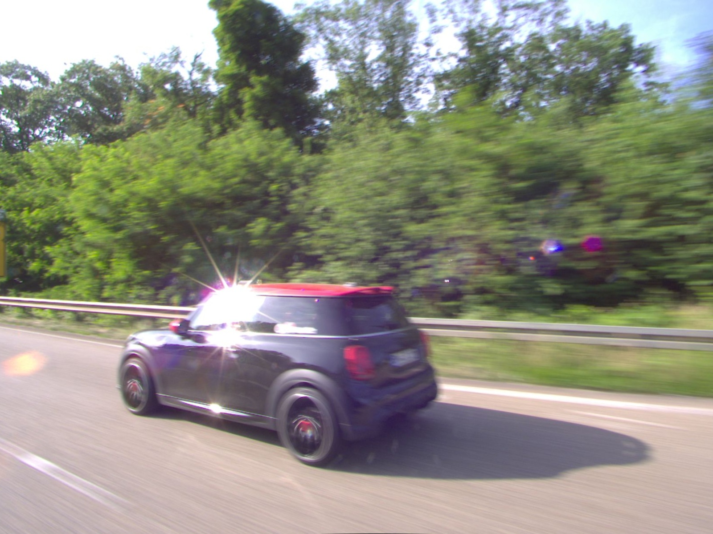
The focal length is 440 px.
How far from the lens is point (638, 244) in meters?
10.7

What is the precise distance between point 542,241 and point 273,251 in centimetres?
900

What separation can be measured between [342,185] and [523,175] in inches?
211

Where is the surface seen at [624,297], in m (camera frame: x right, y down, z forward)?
(6.94, 0.76, 11.06)

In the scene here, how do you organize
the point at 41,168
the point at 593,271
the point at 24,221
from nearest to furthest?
the point at 593,271 < the point at 24,221 < the point at 41,168

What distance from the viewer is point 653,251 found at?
34.4 ft

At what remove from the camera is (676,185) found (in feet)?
33.9

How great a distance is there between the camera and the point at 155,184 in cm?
1566

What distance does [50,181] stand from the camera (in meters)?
26.4

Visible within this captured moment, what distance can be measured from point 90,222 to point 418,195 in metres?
12.2

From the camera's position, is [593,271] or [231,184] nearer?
[593,271]

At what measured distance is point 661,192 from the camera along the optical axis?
31.9 ft

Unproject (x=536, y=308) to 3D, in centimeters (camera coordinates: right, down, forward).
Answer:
(453, 100, 1082)

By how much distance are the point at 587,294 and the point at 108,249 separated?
1454 centimetres

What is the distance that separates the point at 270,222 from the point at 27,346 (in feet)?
26.4

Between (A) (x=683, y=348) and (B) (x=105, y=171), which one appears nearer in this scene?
(A) (x=683, y=348)

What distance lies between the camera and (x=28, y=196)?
87.2 feet

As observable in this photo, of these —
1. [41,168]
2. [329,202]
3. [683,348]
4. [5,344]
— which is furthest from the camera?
[41,168]

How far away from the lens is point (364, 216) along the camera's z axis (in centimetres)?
1361

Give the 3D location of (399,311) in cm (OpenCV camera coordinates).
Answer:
(34, 34, 342)

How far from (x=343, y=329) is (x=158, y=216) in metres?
14.7

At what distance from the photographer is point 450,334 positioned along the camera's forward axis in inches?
141

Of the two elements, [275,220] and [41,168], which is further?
[41,168]
